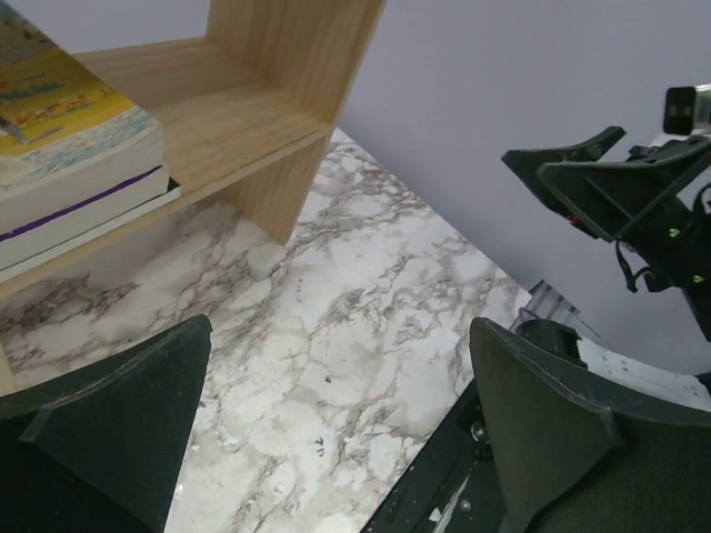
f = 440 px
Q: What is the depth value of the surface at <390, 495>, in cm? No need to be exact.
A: 48
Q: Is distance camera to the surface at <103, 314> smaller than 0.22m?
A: no
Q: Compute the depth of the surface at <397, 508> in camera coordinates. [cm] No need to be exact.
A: 48
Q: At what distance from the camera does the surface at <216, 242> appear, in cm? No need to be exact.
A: 61
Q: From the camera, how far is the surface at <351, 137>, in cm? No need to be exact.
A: 96
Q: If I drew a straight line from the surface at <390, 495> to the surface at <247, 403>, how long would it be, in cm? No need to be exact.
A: 19
